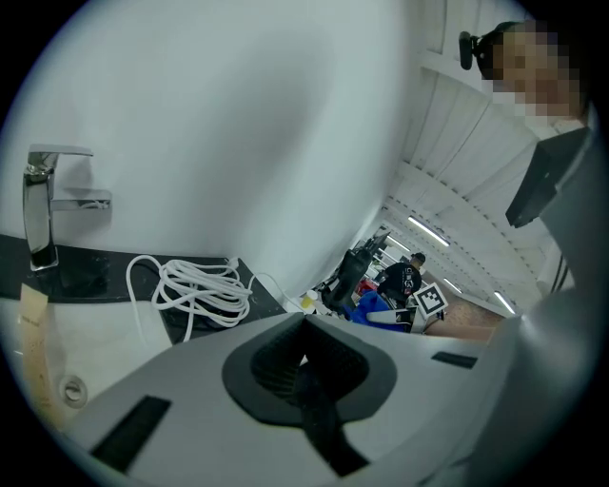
Looking at this photo, what's the depth of the surface at column 315, row 149? Report lengths in cm. Leave out the unit.
74.8
Looking at this photo, what's the depth of the surface at column 190, row 248? Report lengths in cm. Leave out the unit.
52.2
Looking at this photo, what's the depth of the surface at column 377, row 273? Report lengths in cm. Leave out the unit.
484.6
